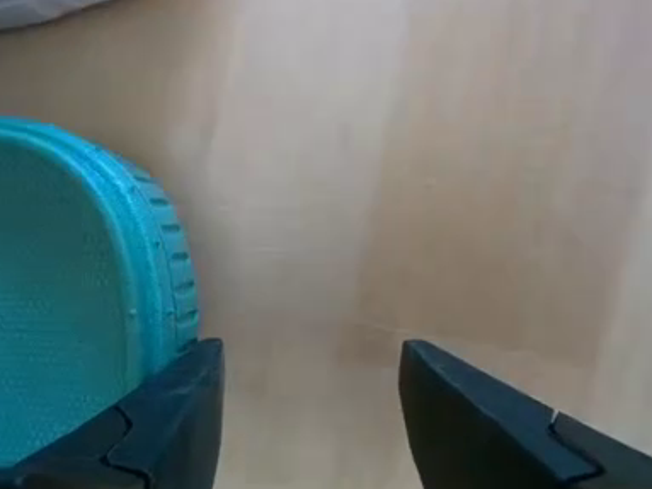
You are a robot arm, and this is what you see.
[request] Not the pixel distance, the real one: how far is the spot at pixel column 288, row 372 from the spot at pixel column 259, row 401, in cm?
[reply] 0.9 cm
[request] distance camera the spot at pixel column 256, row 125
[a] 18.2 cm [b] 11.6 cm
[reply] [b]
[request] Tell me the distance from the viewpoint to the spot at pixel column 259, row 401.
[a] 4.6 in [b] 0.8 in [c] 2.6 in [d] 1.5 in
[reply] [a]
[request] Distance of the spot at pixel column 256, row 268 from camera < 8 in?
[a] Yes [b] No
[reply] [a]
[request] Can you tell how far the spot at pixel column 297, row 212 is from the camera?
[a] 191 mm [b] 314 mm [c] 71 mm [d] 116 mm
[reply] [d]
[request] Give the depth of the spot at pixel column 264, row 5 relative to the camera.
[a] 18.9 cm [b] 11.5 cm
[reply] [b]
